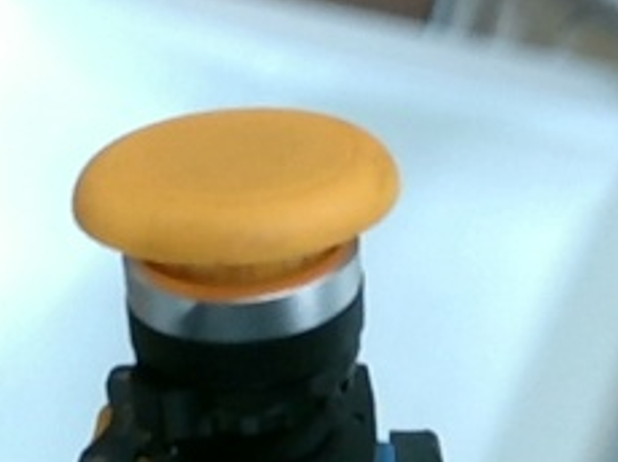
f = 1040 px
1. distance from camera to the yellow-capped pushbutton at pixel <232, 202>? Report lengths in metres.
0.118 metres.
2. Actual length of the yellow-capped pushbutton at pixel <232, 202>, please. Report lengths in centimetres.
3.8 centimetres.
